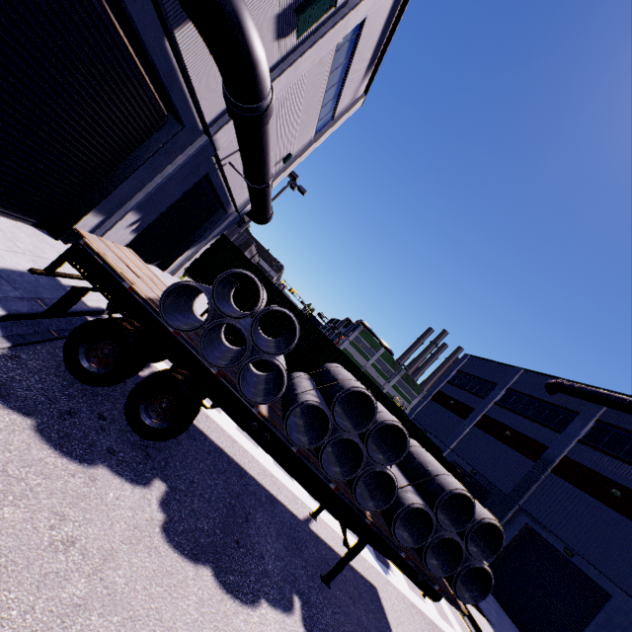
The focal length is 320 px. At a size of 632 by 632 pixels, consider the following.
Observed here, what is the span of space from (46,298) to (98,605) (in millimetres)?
4836

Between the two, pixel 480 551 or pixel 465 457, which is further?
pixel 465 457

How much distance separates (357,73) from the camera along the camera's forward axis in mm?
15086

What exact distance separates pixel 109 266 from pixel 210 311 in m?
1.78

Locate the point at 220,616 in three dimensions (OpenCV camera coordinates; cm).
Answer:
(-113, 355, 373)

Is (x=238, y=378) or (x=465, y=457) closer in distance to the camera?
(x=238, y=378)

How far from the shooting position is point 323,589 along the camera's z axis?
5828 millimetres

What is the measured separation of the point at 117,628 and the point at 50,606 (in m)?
0.62

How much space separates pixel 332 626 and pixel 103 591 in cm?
405

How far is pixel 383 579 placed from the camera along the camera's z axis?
8.35m

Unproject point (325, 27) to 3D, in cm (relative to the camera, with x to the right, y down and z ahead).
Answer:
(29, -890, 974)

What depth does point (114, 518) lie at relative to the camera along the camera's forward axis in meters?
3.64

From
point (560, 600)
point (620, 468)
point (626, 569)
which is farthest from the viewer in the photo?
point (620, 468)

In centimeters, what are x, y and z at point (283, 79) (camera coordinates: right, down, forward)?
(-101, -746, 997)

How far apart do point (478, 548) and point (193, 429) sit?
20.7 feet

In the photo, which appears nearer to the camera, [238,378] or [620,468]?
[238,378]

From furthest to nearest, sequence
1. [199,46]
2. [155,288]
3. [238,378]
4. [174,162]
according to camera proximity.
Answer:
[174,162]
[199,46]
[155,288]
[238,378]

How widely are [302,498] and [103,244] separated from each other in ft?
24.6

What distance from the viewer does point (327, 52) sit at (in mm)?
11234

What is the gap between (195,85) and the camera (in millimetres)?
7555

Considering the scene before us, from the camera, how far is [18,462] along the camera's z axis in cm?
328

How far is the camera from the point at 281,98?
11297mm

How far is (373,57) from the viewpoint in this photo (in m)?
15.0
